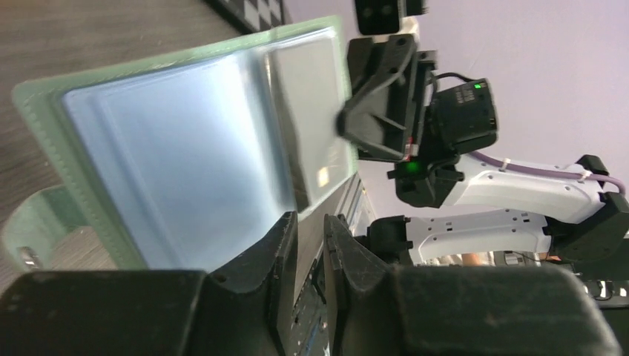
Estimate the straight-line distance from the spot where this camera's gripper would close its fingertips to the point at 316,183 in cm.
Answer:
4.5

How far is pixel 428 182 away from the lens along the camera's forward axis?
1.181 feet

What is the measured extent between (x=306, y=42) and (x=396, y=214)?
779 millimetres

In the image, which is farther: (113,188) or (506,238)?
(506,238)

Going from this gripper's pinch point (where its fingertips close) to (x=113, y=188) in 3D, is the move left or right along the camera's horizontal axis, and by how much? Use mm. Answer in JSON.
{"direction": "left", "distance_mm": 65}

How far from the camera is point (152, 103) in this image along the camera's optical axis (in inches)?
4.48

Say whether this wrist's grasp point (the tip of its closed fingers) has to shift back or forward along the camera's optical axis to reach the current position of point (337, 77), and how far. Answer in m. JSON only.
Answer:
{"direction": "forward", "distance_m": 0.041}

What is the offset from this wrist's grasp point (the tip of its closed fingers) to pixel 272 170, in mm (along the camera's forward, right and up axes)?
(20, -19, 22)

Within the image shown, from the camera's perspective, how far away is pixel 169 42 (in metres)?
0.350

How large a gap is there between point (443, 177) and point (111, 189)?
334mm

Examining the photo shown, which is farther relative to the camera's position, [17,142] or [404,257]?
[404,257]

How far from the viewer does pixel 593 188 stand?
37.8 centimetres

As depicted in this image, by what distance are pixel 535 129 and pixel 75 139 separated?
2.680ft

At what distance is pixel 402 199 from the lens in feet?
1.250

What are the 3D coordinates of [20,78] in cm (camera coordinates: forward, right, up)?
(21.8, -20.2, 6.9)

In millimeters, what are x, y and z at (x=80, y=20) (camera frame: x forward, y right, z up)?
(265, -196, 132)

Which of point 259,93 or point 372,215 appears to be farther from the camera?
point 372,215

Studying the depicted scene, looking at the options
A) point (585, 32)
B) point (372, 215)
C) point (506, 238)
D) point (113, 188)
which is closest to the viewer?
point (113, 188)

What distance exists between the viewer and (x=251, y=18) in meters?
0.484

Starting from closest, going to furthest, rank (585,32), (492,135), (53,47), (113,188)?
(113,188) < (53,47) < (492,135) < (585,32)

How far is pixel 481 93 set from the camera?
305mm

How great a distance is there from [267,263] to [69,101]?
0.253 feet

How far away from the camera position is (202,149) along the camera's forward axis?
13.3 centimetres

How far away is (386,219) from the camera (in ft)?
1.802

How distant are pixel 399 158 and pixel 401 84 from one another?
0.058 m

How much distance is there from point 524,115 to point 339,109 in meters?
0.660

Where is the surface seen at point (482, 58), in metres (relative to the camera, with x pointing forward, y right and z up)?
(0.652, 0.345, 0.246)
